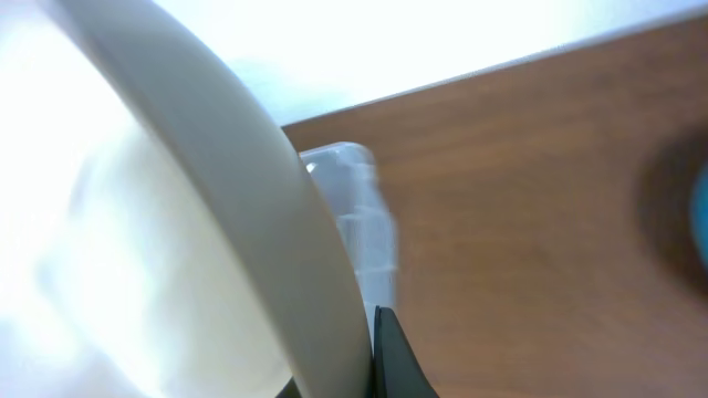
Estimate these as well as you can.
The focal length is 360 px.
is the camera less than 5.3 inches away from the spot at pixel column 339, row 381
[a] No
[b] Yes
[b]
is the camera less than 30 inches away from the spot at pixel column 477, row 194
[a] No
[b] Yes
[b]
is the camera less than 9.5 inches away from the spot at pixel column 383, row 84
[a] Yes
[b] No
[b]
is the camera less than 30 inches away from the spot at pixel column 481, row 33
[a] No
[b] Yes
[b]
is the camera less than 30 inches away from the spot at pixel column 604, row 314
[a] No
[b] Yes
[b]
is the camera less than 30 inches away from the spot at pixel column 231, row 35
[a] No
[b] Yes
[b]
